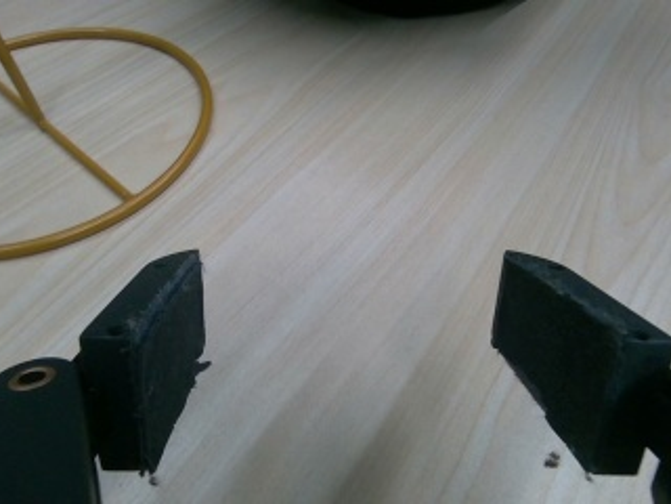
Is it the case that the spot at x=535, y=385 is closer to the camera than the spot at x=149, y=406? No
Is it the case that the spot at x=535, y=150 is closer to the camera than the spot at x=573, y=410? No
Is it the case that the spot at x=374, y=211 is closer to the camera than the spot at x=378, y=70? Yes
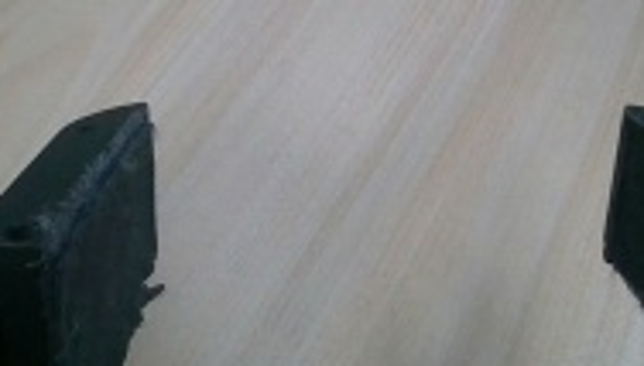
Is it the case that the spot at x=289, y=292 is closer to the camera than the spot at x=56, y=22? Yes
Is it the case that the spot at x=299, y=350 is closer to the camera than the spot at x=172, y=63? Yes
Is it the case that the spot at x=429, y=237 is closer to the camera than the spot at x=426, y=59? Yes
